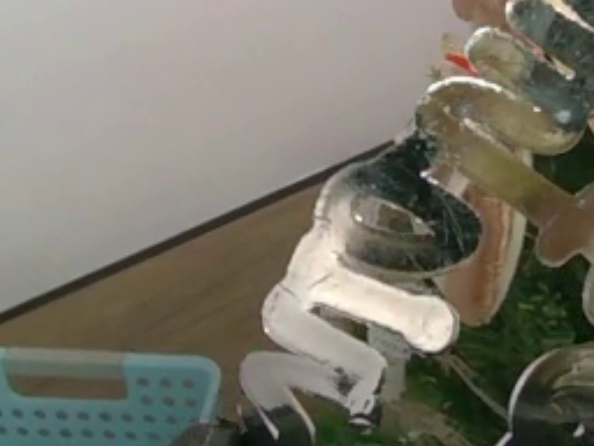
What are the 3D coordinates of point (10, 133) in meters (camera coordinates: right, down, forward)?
(-0.224, -0.072, 0.746)

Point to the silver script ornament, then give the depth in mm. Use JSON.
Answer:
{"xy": [567, 42], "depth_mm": 83}

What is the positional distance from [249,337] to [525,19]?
0.673 metres

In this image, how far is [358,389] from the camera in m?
0.079

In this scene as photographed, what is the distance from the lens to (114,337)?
756 millimetres

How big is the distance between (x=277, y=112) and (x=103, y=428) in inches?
15.11

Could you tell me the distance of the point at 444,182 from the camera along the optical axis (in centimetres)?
8.8

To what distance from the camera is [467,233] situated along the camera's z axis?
87mm

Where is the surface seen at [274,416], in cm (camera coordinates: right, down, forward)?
(-0.2, 1.9, 9.2)

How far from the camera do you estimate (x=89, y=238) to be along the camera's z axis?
2.753 ft

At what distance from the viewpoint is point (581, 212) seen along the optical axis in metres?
0.086

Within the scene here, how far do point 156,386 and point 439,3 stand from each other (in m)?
0.569

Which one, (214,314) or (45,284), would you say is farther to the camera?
(45,284)

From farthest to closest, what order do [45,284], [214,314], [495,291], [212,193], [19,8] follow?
[212,193], [45,284], [214,314], [19,8], [495,291]

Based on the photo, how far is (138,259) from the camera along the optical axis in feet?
2.859

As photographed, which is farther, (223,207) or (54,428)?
(223,207)

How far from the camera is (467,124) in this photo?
0.087 m

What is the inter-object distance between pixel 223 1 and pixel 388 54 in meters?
0.228
